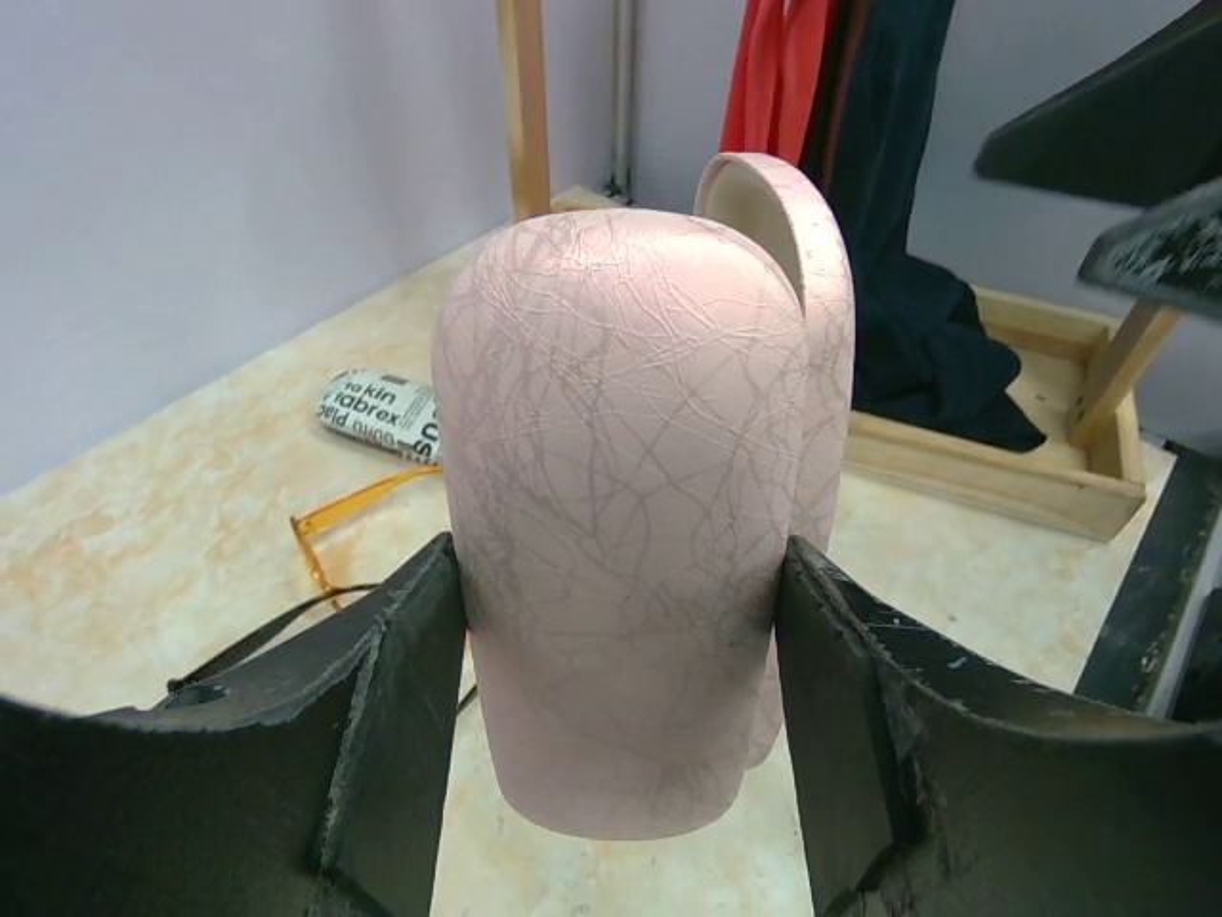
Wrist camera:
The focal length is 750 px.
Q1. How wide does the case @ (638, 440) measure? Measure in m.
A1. 0.071

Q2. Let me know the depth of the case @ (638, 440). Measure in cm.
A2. 10.9

